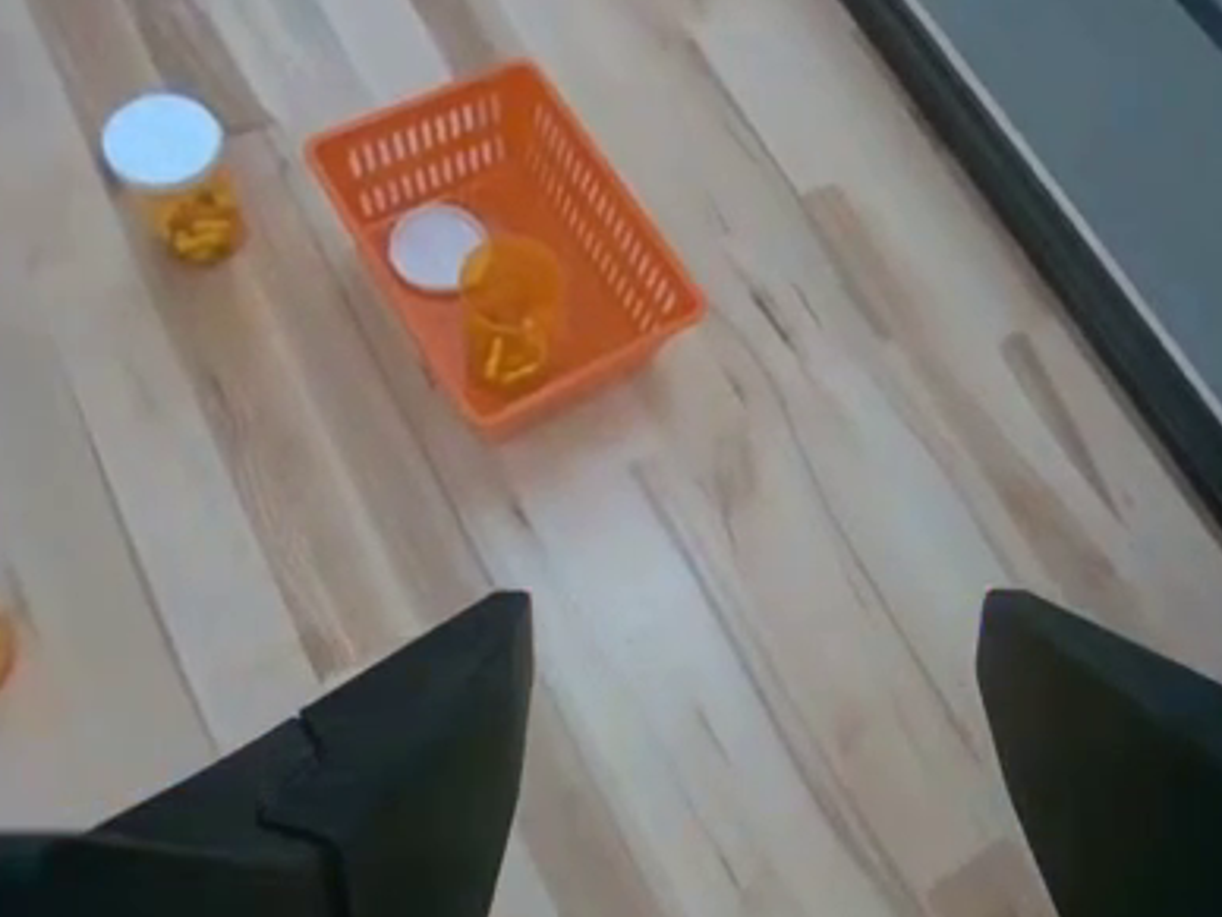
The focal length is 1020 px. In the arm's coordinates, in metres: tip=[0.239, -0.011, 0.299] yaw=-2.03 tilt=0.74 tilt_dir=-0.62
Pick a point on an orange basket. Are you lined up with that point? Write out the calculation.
Orange basket: pixel (486, 149)
Spot straight below the gripper: (567, 790)
Error right in the image: about -0.052 m
Error up in the image: about 0.290 m
Image right, in the arm's axes = (cos(yaw), sin(yaw)) = (cos(-2.03), sin(-2.03)) = (-0.443, -0.896)
Image up, in the arm's axes = (-sin(yaw), cos(yaw)) = (0.896, -0.443)
Move = error right * image right + error up * image up = -0.052 * (-0.443, -0.896) + 0.290 * (0.896, -0.443) = (0.283, -0.082) m
New position = tip + move = (0.239, -0.011) + (0.283, -0.082) = (0.522, -0.093) m
Distance to move = sqrt(0.283^2 + (-0.082)^2) = 0.295 m
Lined up (within 0.02 m)? 0.295 >= 0.02, so no
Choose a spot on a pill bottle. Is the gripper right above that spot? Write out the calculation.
Pill bottle: pixel (165, 133)
Spot straight below the gripper: (567, 790)
Error right in the image: about -0.177 m
Error up in the image: about 0.246 m
Image right, in the arm's axes = (cos(yaw), sin(yaw)) = (cos(-2.03), sin(-2.03)) = (-0.443, -0.896)
Image up, in the arm's axes = (-sin(yaw), cos(yaw)) = (0.896, -0.443)
Move = error right * image right + error up * image up = -0.177 * (-0.443, -0.896) + 0.246 * (0.896, -0.443) = (0.299, 0.050) m
New position = tip + move = (0.239, -0.011) + (0.299, 0.050) = (0.538, 0.039) m
Distance to move = sqrt(0.299^2 + 0.050^2) = 0.303 m
Lined up (within 0.02 m)? 0.303 >= 0.02, so no
